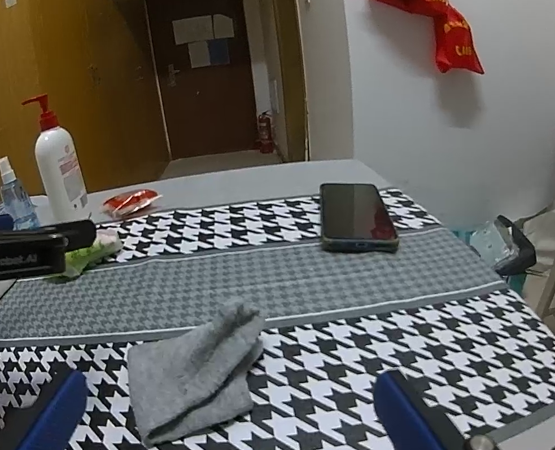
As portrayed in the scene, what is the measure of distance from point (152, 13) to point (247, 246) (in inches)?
153.77

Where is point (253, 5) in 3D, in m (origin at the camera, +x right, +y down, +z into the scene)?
(-0.173, -2.442, 3.273)

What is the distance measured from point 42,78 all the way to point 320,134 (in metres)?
1.422

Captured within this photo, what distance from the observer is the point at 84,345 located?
22.1cm

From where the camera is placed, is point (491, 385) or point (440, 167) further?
point (440, 167)

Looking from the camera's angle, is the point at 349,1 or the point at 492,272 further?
the point at 349,1

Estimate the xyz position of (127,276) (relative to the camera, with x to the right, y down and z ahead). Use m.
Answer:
(-0.144, 0.048, 0.308)

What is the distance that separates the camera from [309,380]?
0.628 ft

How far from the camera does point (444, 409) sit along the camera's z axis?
0.163 meters

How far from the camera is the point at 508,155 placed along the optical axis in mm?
1454

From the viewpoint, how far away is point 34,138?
124.4 centimetres

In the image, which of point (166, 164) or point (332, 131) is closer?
point (332, 131)

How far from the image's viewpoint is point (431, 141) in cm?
139.0

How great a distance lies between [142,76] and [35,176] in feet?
6.528

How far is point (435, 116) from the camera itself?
1343 millimetres

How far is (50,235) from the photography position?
0.143m

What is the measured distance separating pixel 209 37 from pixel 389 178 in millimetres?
2936
